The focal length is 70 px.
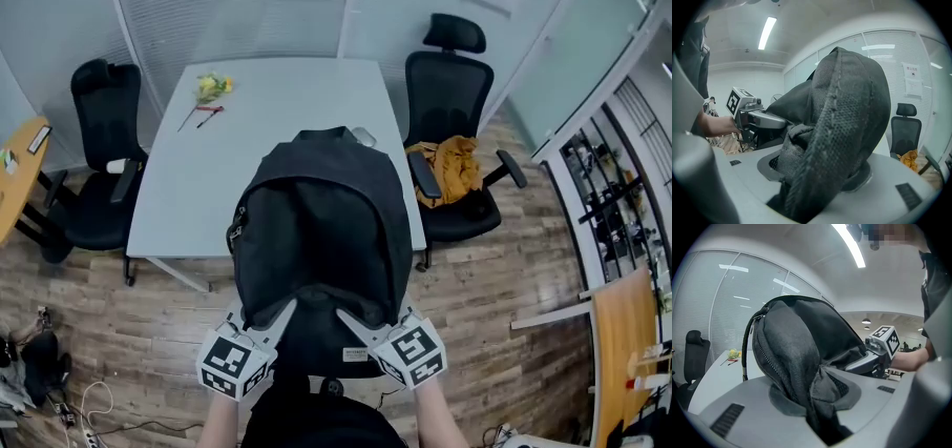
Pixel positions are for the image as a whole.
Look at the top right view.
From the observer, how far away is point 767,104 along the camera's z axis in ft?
8.54

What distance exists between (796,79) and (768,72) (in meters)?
1.69

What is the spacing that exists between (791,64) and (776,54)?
1.01 m

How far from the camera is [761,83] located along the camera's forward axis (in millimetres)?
2386

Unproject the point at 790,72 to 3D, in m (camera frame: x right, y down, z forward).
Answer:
(-0.866, -1.535, 2.355)

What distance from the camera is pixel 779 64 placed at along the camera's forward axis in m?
2.38

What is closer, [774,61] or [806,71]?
[806,71]

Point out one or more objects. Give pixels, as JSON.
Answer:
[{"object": "mesh shoulder strap", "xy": [834, 143]}]

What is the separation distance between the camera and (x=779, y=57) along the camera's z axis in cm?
242.2

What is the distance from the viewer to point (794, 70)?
2133 millimetres

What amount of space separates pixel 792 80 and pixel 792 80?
17 mm

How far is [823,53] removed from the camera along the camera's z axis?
124.0 cm

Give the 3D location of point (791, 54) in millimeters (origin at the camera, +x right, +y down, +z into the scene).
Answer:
(-830, -2250, 2102)

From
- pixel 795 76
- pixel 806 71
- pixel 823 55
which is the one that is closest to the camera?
pixel 823 55

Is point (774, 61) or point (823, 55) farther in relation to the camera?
point (774, 61)

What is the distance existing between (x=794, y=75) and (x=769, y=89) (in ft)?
4.64

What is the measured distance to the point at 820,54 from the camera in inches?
51.79

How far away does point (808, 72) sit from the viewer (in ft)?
5.59
